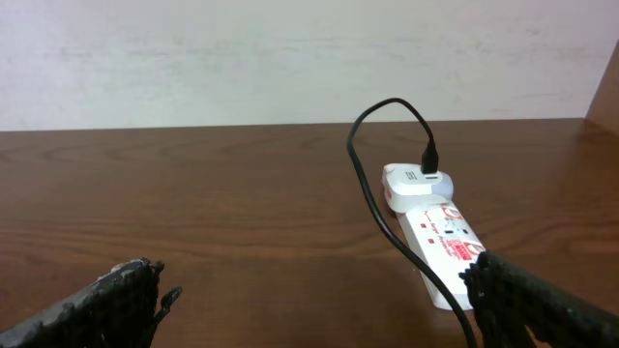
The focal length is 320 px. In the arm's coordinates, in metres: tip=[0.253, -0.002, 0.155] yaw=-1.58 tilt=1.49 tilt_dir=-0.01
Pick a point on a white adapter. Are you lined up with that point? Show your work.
White adapter: at (441, 238)
Where the gripper would land if it went straight down: below the image
Offset right in the image ≈ 0.124 m
Offset up in the image ≈ 0.167 m
Image right, in the arm's axes = (cos(yaw), sin(yaw)) = (cos(-1.58), sin(-1.58)) = (-0.009, -1.000)
Image up, in the arm's axes = (-sin(yaw), cos(yaw)) = (1.000, -0.009)
Move = offset right × image right + offset up × image up = 0.124 × (-0.009, -1.000) + 0.167 × (1.000, -0.009) = (0.166, -0.126) m
New position = tip + move = (0.253, -0.002) + (0.166, -0.126) = (0.419, -0.128) m
Length of the move = √(0.166² + (-0.126)²) = 0.208 m
Lined up (within 0.02 m)? 0.208 ≥ 0.02, so no
